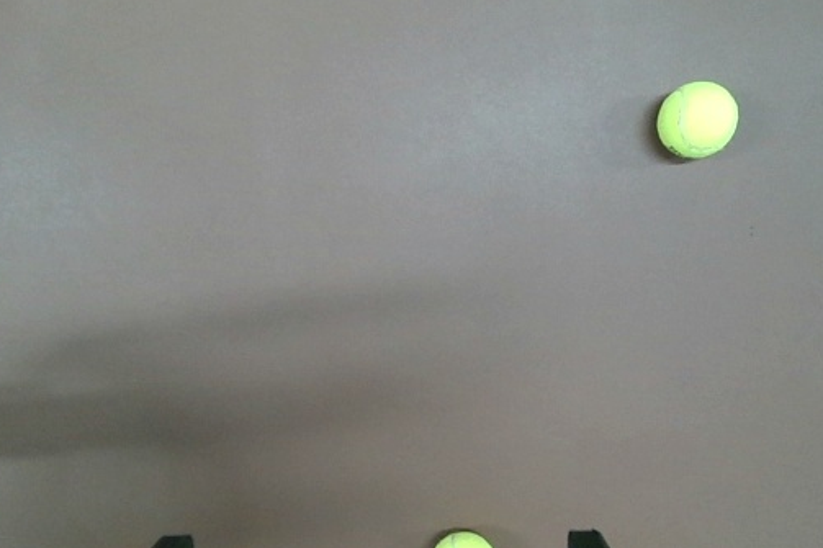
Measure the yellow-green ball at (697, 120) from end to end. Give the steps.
True span ≈ 6.4 cm
Endpoints: (697, 82), (697, 157)
Span in pixels = 157 - 82 = 75 px
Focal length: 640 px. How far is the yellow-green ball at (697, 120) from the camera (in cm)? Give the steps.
Distance = focal length * true span / span in pixels = 640 * 6.4 / 75 = 54.6 cm
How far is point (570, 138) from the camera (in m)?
0.598
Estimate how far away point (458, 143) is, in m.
0.601
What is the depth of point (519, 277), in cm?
62.5
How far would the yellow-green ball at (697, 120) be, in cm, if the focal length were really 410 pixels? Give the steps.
Distance = focal length * true span / span in pixels = 410 * 6.4 / 75 = 35.0 cm
